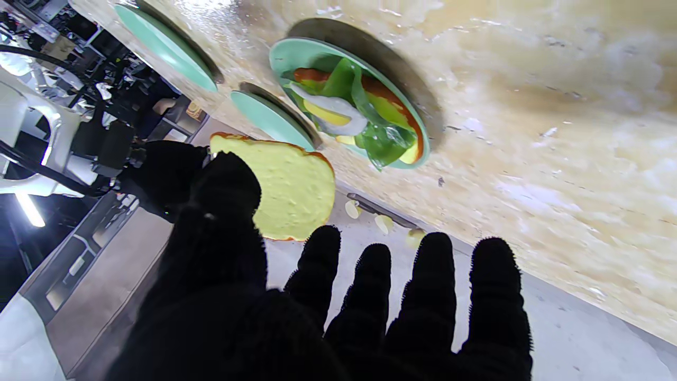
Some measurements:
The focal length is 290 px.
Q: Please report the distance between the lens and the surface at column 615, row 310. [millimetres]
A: 387
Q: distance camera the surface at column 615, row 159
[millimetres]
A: 173
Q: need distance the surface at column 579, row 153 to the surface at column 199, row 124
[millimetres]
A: 981
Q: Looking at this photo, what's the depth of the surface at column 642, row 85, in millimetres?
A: 129
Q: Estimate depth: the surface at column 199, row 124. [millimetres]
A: 935
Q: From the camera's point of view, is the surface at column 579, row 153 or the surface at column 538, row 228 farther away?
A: surface at column 538, row 228
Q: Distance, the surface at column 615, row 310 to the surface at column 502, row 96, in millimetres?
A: 407
